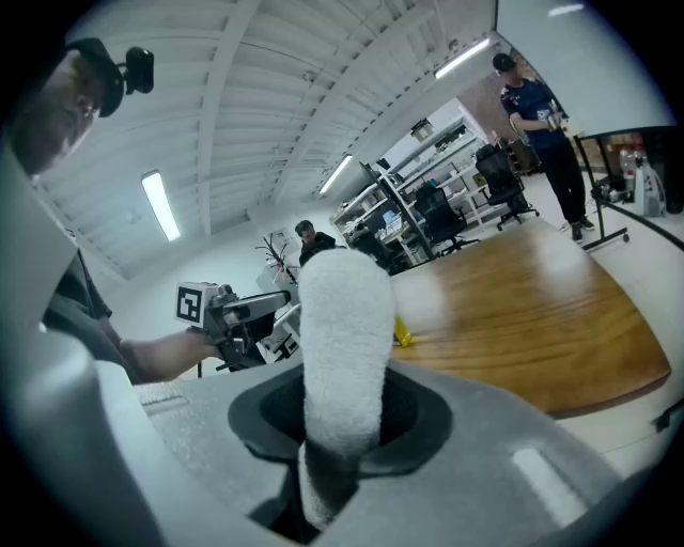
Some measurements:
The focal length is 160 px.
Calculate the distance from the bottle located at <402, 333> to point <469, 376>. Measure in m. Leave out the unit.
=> 0.187
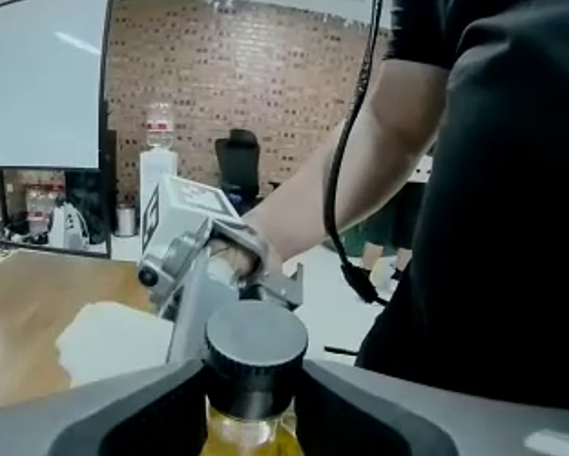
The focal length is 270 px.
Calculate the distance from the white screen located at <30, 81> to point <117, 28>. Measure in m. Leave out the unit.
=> 1.949
